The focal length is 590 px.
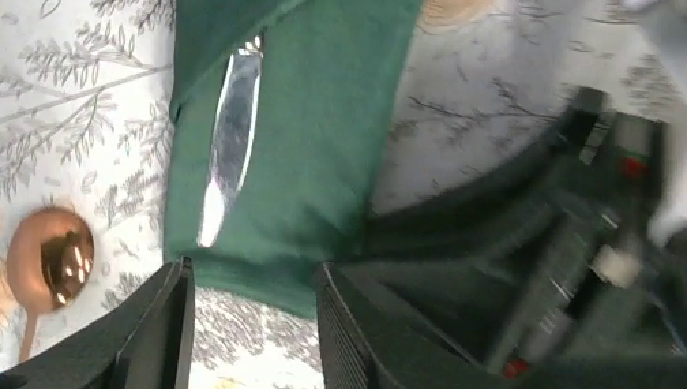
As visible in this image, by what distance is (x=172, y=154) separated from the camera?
0.234 metres

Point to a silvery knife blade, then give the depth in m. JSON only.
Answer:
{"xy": [231, 134], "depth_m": 0.231}

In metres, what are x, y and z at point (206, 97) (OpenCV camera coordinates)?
(-0.053, -0.037, 0.220)

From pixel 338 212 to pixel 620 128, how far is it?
105 mm

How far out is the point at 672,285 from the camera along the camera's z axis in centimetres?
18.6

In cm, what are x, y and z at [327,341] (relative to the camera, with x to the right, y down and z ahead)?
(-0.4, 3.0, 12.0)

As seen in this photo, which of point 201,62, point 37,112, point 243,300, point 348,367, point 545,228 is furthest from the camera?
point 243,300

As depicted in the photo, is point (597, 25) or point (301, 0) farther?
point (597, 25)

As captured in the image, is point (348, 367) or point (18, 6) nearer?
point (348, 367)

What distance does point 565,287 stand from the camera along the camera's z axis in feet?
0.621

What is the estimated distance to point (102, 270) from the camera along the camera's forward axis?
27.5 cm

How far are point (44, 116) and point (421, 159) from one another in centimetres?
16.2

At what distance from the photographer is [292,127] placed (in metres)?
0.231

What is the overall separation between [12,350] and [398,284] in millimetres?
219

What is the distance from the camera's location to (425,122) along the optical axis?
0.246 meters

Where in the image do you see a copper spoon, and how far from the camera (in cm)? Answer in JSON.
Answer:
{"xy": [49, 260], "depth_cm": 26.2}

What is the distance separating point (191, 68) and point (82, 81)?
53 mm

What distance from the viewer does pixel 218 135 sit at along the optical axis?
230 mm

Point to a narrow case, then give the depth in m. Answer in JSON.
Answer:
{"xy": [322, 66], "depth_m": 0.218}

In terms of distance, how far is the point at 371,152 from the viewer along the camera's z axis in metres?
0.234
